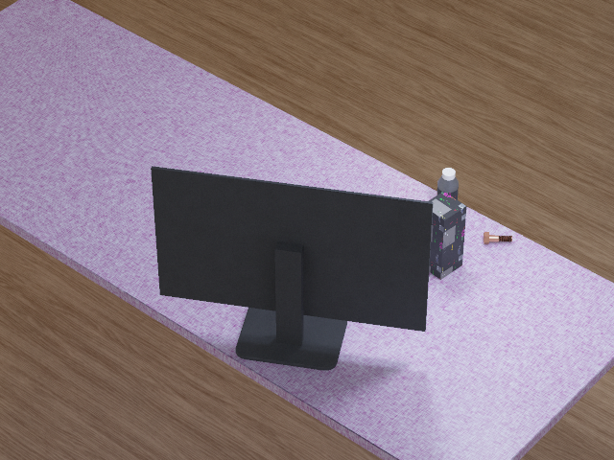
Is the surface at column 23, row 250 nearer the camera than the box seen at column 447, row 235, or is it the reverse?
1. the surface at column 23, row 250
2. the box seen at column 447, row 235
2.
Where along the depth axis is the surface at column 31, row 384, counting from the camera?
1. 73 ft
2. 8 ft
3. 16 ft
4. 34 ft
3.
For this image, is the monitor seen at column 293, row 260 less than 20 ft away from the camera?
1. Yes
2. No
1.
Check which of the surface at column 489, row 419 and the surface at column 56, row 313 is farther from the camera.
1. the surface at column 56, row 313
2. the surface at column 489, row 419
1.
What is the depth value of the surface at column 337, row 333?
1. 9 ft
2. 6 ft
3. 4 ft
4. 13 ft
4.
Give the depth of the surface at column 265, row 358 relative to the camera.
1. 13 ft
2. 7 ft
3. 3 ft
1.
